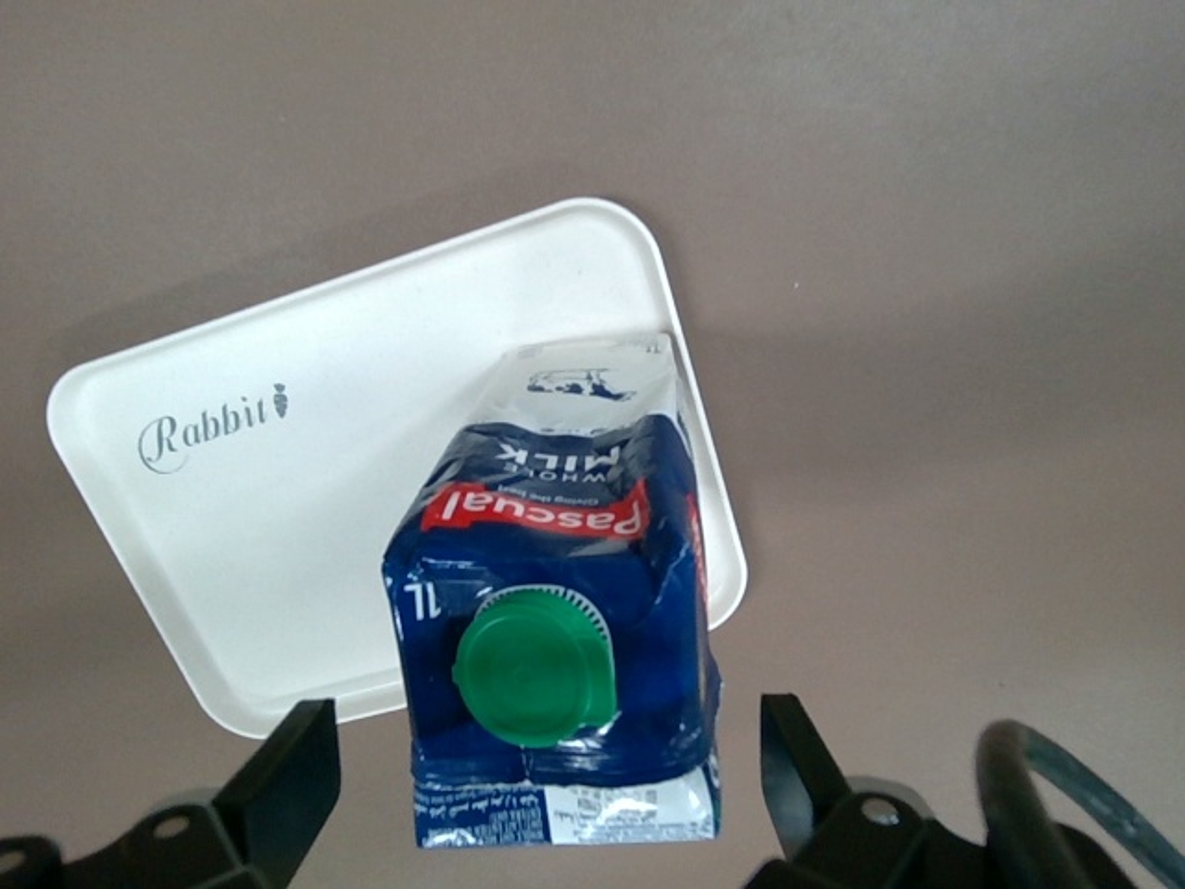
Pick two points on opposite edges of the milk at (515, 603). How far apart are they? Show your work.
Actual size: about 6.9 cm
Endpoints: (392, 617), (703, 582)
Size in the image = sqrt((703 - 392)^2 + (617 - 582)^2) = 313 px
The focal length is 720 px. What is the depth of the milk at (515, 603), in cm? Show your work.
Depth = focal length * actual size / size in the image = 720 * 6.9 / 313 = 15.9 cm
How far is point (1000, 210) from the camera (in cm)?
30.6
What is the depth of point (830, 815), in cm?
10.6
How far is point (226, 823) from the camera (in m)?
0.111
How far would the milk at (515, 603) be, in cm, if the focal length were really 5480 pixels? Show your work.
Depth = focal length * actual size / size in the image = 5480 * 6.9 / 313 = 120.8 cm
